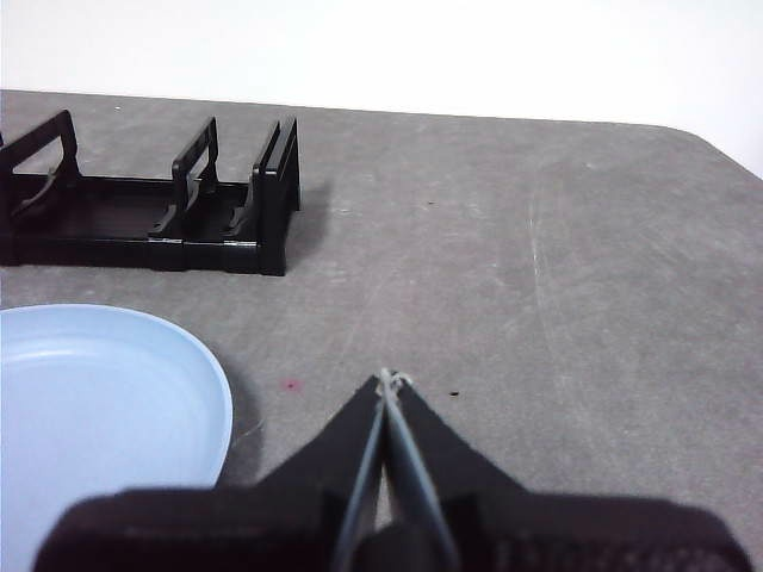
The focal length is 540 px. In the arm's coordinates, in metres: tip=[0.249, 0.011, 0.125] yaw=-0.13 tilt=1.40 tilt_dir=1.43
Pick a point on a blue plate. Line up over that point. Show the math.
Blue plate: pixel (97, 416)
Going straight down, the gripper lands: below the image
Offset right in the image: about -0.136 m
Offset up in the image: about 0.093 m
Image right, in the arm's axes = (cos(yaw), sin(yaw)) = (cos(-0.13), sin(-0.13)) = (0.992, -0.130)
Image up, in the arm's axes = (-sin(yaw), cos(yaw)) = (0.130, 0.992)
Move = offset right * image right + offset up * image up = -0.136 * (0.992, -0.130) + 0.093 * (0.130, 0.992) = (-0.123, 0.110) m
New position = tip + move = (0.249, 0.011) + (-0.123, 0.110) = (0.126, 0.121) m
Distance to move = sqrt((-0.123)^2 + 0.110^2) = 0.165 m
Lined up before the move (within 0.02 m)? 0.165 >= 0.02, so no
